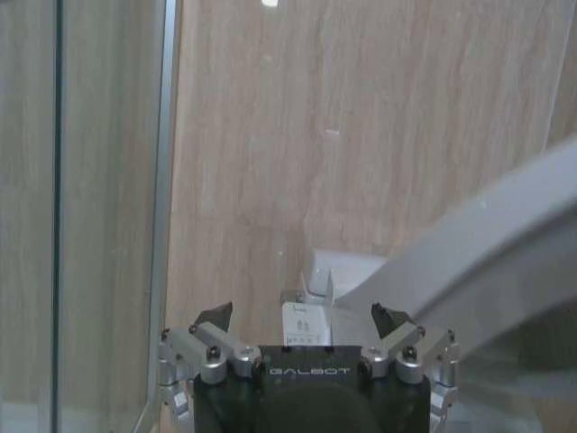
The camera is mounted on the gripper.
### Determine the additional camera distance of the point at (486, 135) over the point at (24, 192). (in centimeters) Roughly is fine.
46

### Find the distance between the point at (232, 172) and the camera. (in centimeters) Roughly is fine.
78

### is the point at (213, 132) closer than 43 cm to the camera
No

